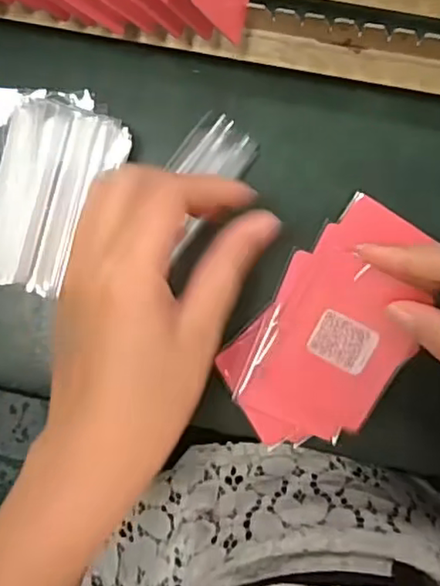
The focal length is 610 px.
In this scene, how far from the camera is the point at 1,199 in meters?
0.308

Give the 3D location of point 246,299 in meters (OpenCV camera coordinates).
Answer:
(0.015, 0.001, 0.337)

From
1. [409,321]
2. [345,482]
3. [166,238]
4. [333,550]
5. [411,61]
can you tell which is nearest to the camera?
[166,238]

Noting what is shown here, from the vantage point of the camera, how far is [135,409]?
0.794 feet

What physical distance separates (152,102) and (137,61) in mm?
26

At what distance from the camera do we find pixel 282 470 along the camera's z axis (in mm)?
441

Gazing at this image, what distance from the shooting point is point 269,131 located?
1.082 ft

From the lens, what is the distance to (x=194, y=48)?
313 mm

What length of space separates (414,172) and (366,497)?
21.9cm

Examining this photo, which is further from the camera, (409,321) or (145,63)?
(145,63)

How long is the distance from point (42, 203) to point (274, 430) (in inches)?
6.74

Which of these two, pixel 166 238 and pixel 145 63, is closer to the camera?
pixel 166 238

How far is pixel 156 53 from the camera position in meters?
0.335

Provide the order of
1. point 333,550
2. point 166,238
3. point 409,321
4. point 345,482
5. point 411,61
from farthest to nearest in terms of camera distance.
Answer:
point 345,482
point 333,550
point 411,61
point 409,321
point 166,238

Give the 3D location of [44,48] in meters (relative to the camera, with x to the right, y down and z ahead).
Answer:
(-0.102, -0.142, 0.336)

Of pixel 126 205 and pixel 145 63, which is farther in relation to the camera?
pixel 145 63

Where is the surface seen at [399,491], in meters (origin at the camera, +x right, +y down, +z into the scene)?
(0.121, 0.129, 0.439)

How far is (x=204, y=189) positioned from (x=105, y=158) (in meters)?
0.083

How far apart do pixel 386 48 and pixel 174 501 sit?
31.5cm

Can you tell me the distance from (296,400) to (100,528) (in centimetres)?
12.1

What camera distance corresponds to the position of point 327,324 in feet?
1.008

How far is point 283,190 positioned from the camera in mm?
333

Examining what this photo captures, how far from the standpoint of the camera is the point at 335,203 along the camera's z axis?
1.081 feet
